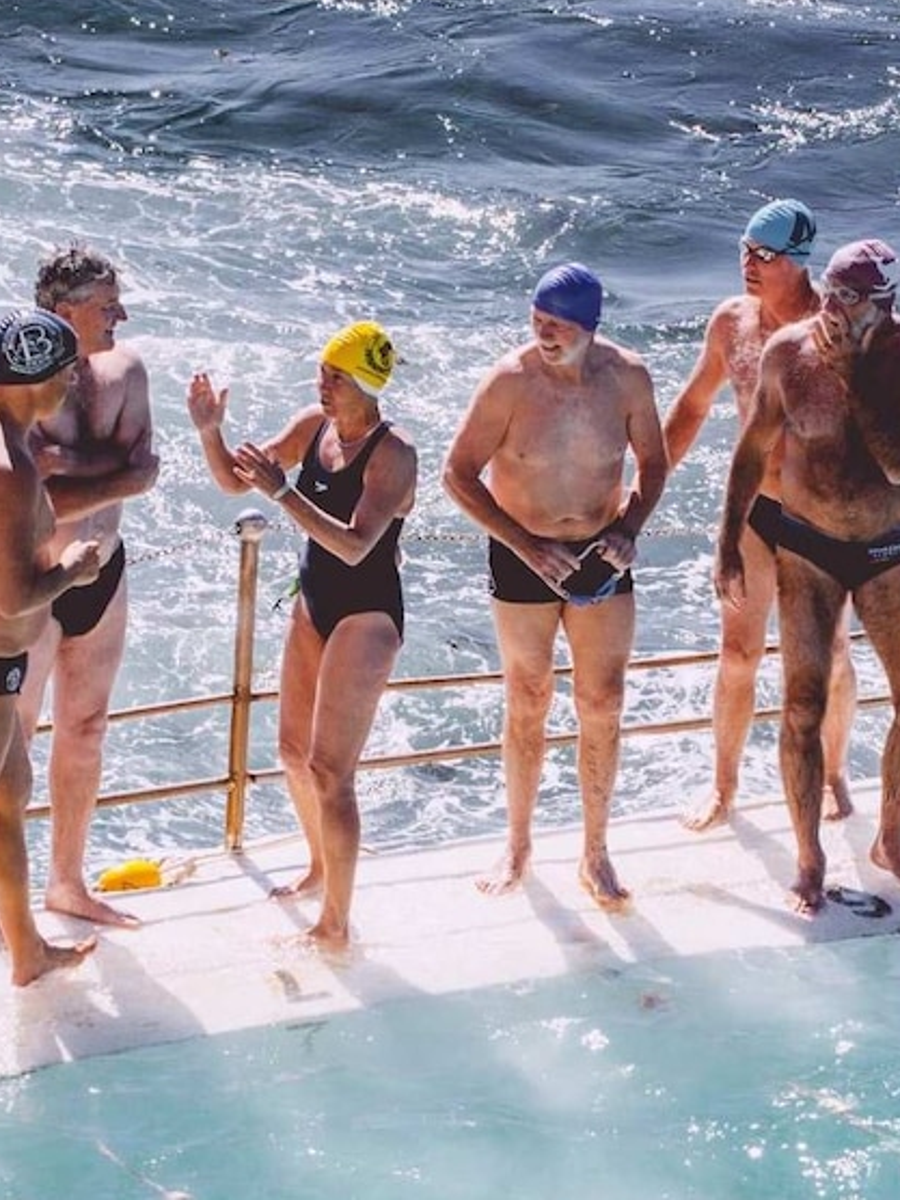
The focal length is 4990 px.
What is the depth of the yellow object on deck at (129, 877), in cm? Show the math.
Endpoints: (96, 880), (162, 871)
Actual size ≈ 23.1 cm
Apparent size = √((162 - 96)² + (880 - 871)²) = 67 px
Distance = focal length × actual size / apparent size = 4990 × 23.1 / 67 = 1720.4 cm
